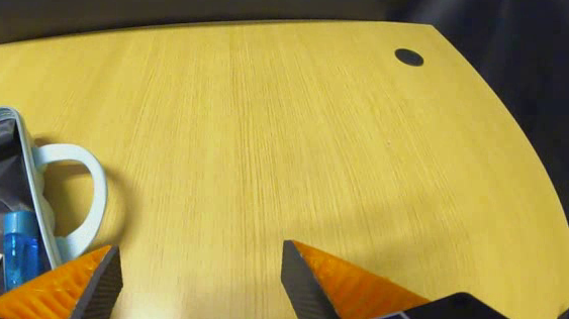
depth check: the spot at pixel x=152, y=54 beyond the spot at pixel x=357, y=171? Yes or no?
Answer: yes
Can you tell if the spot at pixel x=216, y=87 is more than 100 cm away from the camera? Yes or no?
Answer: no
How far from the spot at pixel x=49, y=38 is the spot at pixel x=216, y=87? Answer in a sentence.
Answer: It's about 43.2 cm.
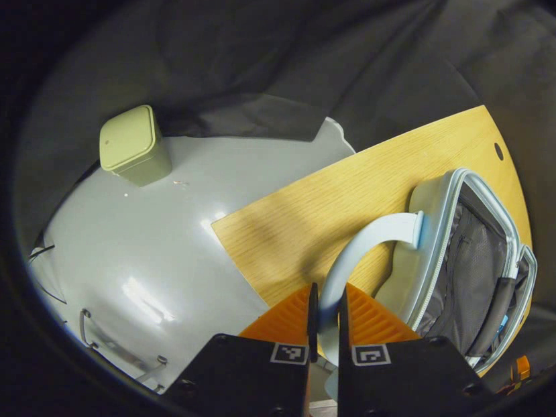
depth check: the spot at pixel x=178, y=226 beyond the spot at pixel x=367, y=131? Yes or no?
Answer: no
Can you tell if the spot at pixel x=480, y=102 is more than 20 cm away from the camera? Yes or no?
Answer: yes
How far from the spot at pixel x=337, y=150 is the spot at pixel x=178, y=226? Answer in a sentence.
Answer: It's about 80.2 cm.
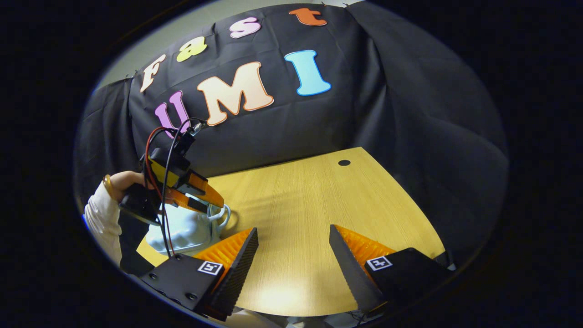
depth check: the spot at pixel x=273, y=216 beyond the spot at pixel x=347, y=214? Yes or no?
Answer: yes
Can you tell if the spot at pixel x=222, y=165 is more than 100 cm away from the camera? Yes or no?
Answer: no
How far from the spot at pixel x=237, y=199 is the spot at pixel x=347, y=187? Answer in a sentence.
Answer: It's about 44.4 cm.
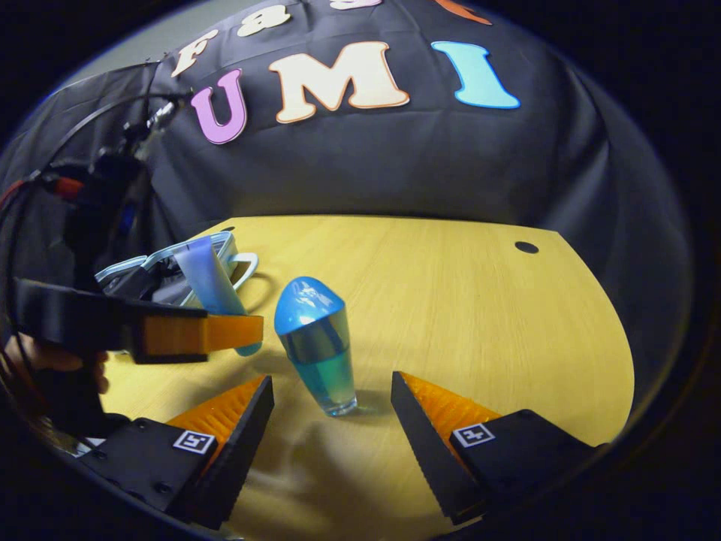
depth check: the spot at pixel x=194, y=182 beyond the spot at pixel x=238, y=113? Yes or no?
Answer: yes
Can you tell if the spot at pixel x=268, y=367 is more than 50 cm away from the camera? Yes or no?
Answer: no
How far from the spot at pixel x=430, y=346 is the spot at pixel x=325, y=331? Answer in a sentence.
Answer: It's about 17.1 cm.
